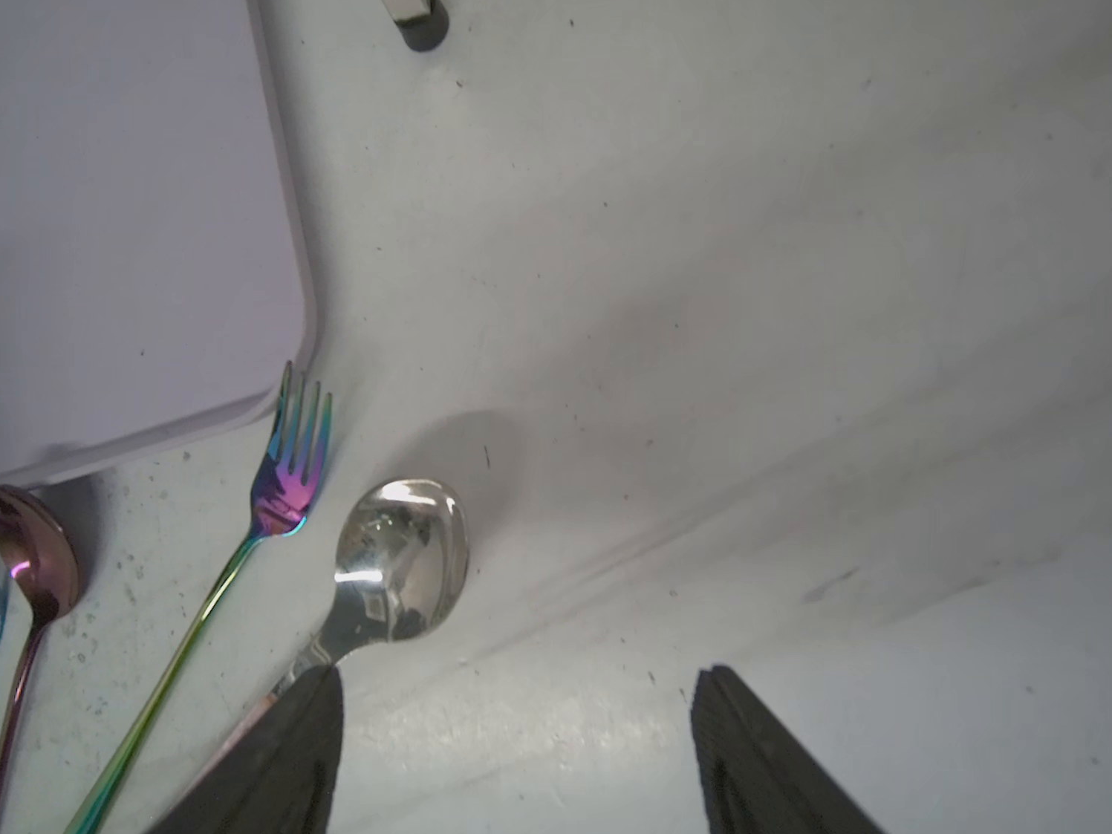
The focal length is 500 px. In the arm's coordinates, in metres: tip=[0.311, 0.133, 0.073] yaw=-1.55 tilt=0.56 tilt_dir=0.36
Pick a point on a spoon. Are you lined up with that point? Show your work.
Spoon: at (30, 540)
Spot straight below the gripper: (564, 603)
Gap right in the image ≈ -0.187 m
Gap up in the image ≈ 0.012 m
Image right, in the arm's axes = (cos(yaw), sin(yaw)) = (cos(-1.55), sin(-1.55)) = (0.021, -1.000)
Image up, in the arm's axes = (-sin(yaw), cos(yaw)) = (1.000, 0.021)
Move = gap right × image right + gap up × image up = -0.187 × (0.021, -1.000) + 0.012 × (1.000, 0.021) = (0.008, 0.187) m
Goal = tip + move = (0.311, 0.133) + (0.008, 0.187) = (0.319, 0.320) m
Distance to move = √(0.008² + 0.187²) = 0.187 m
Lined up (within 0.02 m)? 0.187 ≥ 0.02, so no
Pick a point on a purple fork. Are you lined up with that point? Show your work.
Purple fork: at (288, 474)
Spot straight below the gripper: (564, 603)
Gap right in the image ≈ -0.086 m
Gap up in the image ≈ 0.035 m
Image right, in the arm's axes = (cos(yaw), sin(yaw)) = (cos(-1.55), sin(-1.55)) = (0.021, -1.000)
Image up, in the arm's axes = (-sin(yaw), cos(yaw)) = (1.000, 0.021)
Move = gap right × image right + gap up × image up = -0.086 × (0.021, -1.000) + 0.035 × (1.000, 0.021) = (0.033, 0.087) m
Goal = tip + move = (0.311, 0.133) + (0.033, 0.087) = (0.344, 0.220) m
Distance to move = √(0.033² + 0.087²) = 0.093 m
Lined up (within 0.02 m)? 0.093 ≥ 0.02, so no
